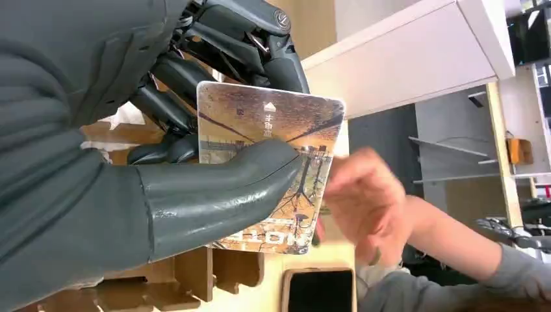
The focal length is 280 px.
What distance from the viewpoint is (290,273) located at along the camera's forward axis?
366 millimetres

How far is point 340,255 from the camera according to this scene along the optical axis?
468 millimetres

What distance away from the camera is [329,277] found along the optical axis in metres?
0.421
